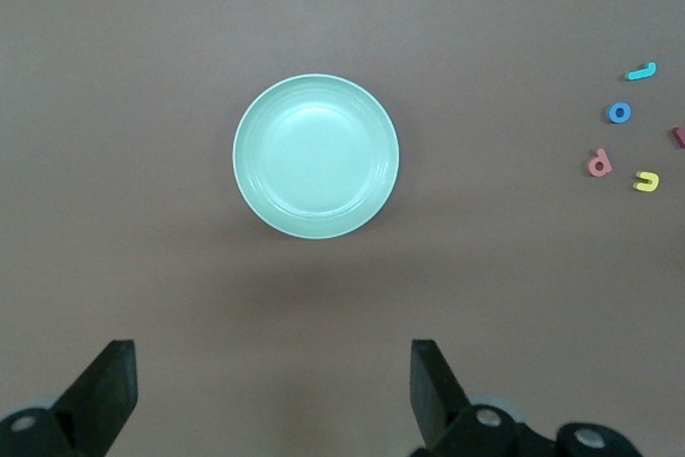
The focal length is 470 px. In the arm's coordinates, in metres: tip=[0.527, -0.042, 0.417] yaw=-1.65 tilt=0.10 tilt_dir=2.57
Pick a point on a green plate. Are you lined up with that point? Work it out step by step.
Green plate: at (315, 141)
Where the gripper would land: (311, 165)
Error right in the image ≈ 0.005 m
Error up in the image ≈ 0.028 m
Image right, in the arm's axes = (cos(yaw), sin(yaw)) = (cos(-1.65), sin(-1.65)) = (-0.079, -0.997)
Image up, in the arm's axes = (-sin(yaw), cos(yaw)) = (0.997, -0.079)
Move = error right × image right + error up × image up = 0.005 × (-0.079, -0.997) + 0.028 × (0.997, -0.079) = (0.028, -0.007) m
New position = tip + move = (0.527, -0.042) + (0.028, -0.007) = (0.555, -0.049) m
Distance to move = √(0.028² + (-0.007)²) = 0.029 m
Lined up (within 0.02 m)? 0.029 ≥ 0.02, so no
